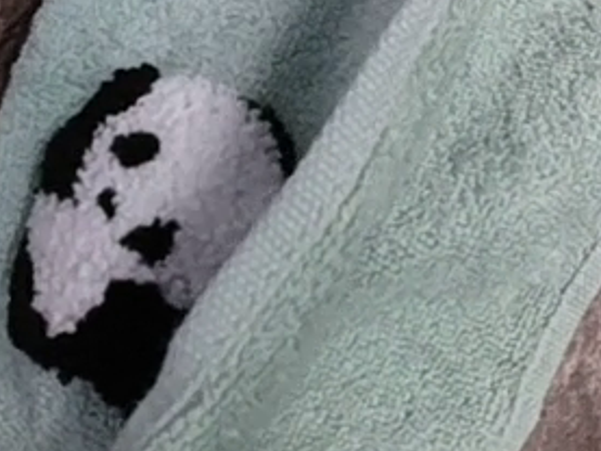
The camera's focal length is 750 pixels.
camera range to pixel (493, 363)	147 mm
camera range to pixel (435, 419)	145 mm
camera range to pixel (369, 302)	136 mm
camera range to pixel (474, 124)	137 mm
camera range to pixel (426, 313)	140 mm
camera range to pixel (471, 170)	136 mm
